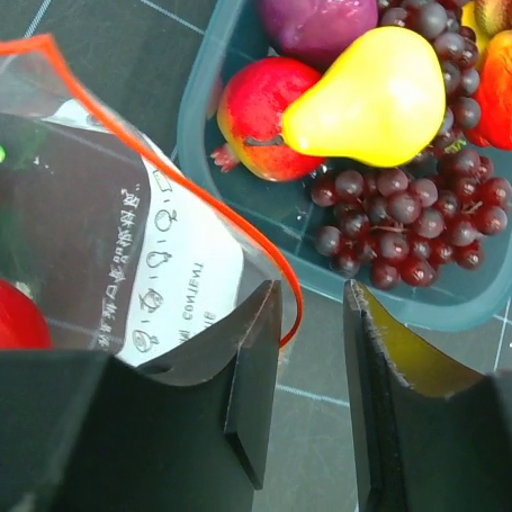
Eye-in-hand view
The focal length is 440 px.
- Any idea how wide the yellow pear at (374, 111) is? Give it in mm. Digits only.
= 75
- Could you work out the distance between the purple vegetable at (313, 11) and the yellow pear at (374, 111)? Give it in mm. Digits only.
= 84
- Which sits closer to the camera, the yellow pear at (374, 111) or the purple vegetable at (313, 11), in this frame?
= yellow pear
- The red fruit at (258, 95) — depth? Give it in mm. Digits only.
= 251
